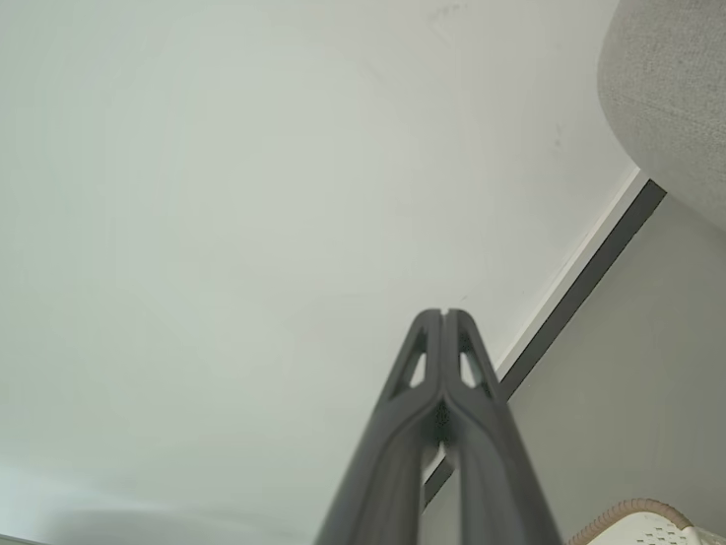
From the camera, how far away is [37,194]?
726 mm

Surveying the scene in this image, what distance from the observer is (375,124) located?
2.165 ft

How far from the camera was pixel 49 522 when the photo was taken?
105.9cm

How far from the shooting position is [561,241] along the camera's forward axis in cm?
73.5

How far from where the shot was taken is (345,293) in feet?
2.58

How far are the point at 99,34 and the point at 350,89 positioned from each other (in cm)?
29.6

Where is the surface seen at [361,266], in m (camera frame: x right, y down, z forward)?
(-0.003, -0.010, 0.764)

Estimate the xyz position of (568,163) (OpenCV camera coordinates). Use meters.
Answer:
(0.299, -0.162, 0.674)

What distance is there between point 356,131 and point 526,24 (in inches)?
10.17

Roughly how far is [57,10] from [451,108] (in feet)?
1.56

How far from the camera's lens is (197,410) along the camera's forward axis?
0.91m

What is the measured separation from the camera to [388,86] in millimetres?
637

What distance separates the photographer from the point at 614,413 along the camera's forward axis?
2.075 ft

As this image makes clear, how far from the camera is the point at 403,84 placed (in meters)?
0.64

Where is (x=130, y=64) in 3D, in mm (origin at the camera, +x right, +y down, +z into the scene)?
(-278, -252, 643)

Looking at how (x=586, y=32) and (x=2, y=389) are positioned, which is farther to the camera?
(x=2, y=389)

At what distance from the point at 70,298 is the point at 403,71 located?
0.60 meters

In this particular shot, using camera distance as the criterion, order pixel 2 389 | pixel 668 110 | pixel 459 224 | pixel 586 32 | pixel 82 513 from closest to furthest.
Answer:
pixel 668 110 < pixel 586 32 < pixel 459 224 < pixel 2 389 < pixel 82 513

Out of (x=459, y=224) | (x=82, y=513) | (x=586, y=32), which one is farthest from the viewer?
(x=82, y=513)

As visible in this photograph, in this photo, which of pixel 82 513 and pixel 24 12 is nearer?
pixel 24 12

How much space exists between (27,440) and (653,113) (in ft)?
3.62

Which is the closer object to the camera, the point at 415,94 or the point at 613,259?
the point at 415,94

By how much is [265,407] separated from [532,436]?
0.48 metres
